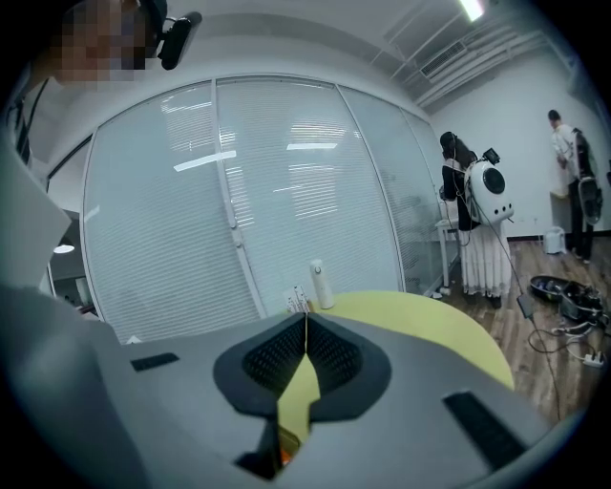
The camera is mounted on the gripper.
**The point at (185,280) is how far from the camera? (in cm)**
The camera is 54.2 centimeters from the point at (185,280).

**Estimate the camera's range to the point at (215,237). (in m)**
0.604 meters or so.

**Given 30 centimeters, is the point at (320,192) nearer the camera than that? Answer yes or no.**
no

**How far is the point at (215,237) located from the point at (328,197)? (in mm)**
Somewhere around 644 millimeters.

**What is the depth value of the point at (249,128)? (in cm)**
Around 67.0 centimeters.

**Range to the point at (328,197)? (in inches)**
Estimated at 32.3 inches.

